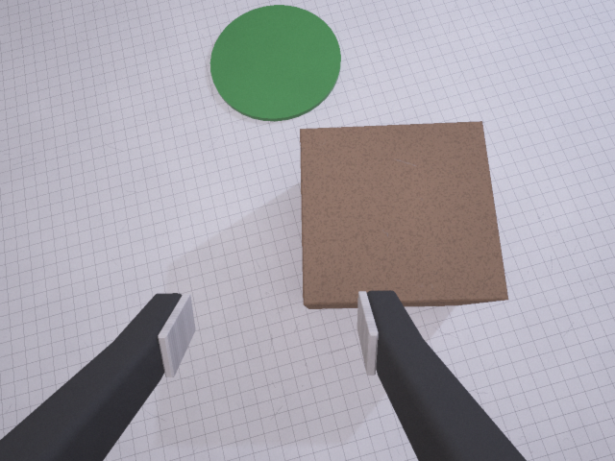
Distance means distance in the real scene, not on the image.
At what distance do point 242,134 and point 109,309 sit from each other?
0.497ft

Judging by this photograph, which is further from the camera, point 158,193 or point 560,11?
point 560,11

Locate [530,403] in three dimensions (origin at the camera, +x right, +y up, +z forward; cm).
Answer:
(13.4, -10.4, 22.4)

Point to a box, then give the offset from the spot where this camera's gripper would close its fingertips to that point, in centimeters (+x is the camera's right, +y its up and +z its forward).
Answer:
[399, 215], offset (5.4, 3.1, 7.3)

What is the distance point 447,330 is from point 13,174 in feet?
1.064

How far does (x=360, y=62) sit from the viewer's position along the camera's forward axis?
0.285 metres

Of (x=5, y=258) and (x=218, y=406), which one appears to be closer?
(x=218, y=406)

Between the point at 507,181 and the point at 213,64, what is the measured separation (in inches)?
9.08

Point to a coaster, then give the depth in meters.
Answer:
[276,62], 0.283 meters

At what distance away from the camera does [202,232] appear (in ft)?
0.848

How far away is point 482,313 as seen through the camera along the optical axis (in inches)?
9.36

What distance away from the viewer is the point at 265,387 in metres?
0.233

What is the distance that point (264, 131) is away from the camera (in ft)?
0.901

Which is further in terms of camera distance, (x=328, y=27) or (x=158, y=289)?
(x=328, y=27)

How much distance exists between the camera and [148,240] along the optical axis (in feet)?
0.849

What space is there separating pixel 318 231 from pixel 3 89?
29.0 cm

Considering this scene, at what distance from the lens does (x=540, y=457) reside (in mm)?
217

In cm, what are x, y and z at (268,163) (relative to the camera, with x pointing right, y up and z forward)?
(-2.8, 4.8, 26.8)

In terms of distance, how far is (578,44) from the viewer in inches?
11.03
